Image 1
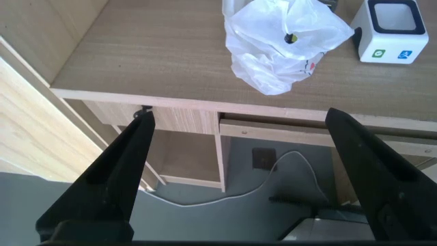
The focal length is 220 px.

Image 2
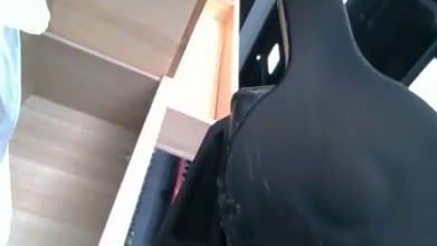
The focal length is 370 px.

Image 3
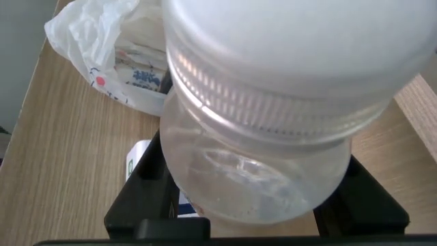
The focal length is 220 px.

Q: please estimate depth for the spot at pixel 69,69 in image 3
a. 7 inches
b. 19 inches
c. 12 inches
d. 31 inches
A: c
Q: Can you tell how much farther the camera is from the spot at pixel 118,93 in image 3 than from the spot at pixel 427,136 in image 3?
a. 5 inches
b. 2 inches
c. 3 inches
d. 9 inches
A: a
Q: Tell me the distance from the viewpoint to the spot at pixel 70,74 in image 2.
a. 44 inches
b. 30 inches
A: b
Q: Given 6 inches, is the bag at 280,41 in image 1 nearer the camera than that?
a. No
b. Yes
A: a
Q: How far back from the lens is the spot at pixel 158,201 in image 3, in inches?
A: 3 inches
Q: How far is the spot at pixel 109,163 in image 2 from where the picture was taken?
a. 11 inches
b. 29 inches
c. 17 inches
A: b
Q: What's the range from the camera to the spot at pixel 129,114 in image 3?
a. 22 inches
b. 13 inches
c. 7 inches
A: b
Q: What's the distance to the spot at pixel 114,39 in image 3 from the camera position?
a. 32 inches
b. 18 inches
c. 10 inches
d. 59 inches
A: c
